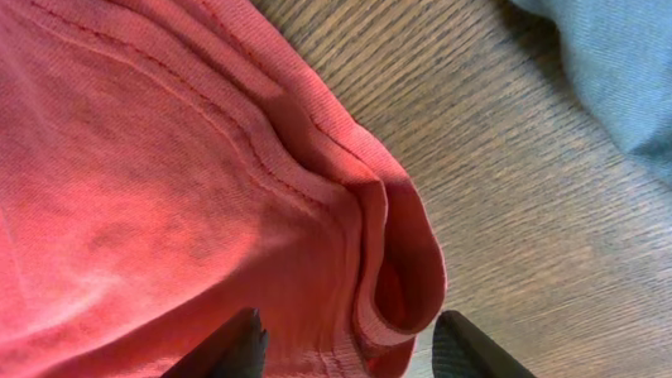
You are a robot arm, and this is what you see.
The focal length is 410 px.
depth reading for the surface at (436,291): 115 mm
camera range to the surface at (126,180): 126 mm
the surface at (14,0) / the surface at (436,291) distance: 128 mm
